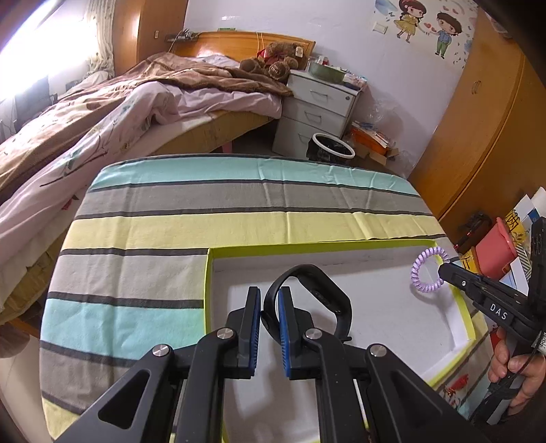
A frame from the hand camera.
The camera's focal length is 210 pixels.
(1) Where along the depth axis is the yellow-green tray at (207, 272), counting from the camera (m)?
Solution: Its depth is about 0.142 m.
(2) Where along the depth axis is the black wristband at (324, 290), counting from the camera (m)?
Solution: Its depth is about 0.130 m.
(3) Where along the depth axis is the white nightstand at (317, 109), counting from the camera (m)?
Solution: Its depth is about 1.001 m.
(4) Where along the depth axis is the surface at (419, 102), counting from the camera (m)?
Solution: Its depth is about 0.965 m.
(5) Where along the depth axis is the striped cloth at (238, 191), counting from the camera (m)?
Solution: Its depth is about 0.248 m.
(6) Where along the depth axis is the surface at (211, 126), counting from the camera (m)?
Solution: Its depth is about 0.721 m.
